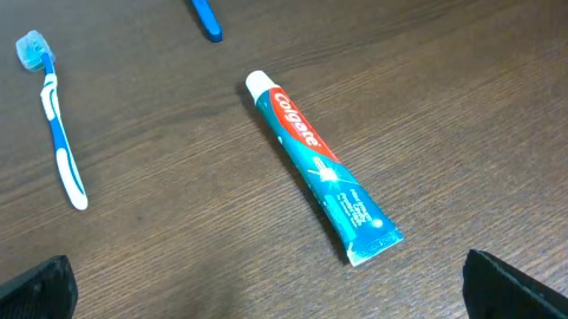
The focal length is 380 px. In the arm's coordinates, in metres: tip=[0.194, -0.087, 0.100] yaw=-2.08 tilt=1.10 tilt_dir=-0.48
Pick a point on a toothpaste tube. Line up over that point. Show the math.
Toothpaste tube: at (367, 230)
Spot straight below the gripper: below the picture
Offset right in the picture ≈ 0.054 m
Offset up in the picture ≈ 0.058 m
Picture right, in the arm's axes = (cos(yaw), sin(yaw)) = (cos(-2.08), sin(-2.08)) = (-0.487, -0.873)
Picture up, in the arm's axes = (-sin(yaw), cos(yaw)) = (0.873, -0.487)
Move = offset right · picture right + offset up · picture up = 0.054 · (-0.487, -0.873) + 0.058 · (0.873, -0.487) = (0.024, -0.075) m
Goal = tip + move = (0.194, -0.087) + (0.024, -0.075) = (0.218, -0.162) m
Length of the move = √(0.024² + (-0.075)²) = 0.079 m
Already lined up (within 0.02 m)? 0.079 ≥ 0.02, so no
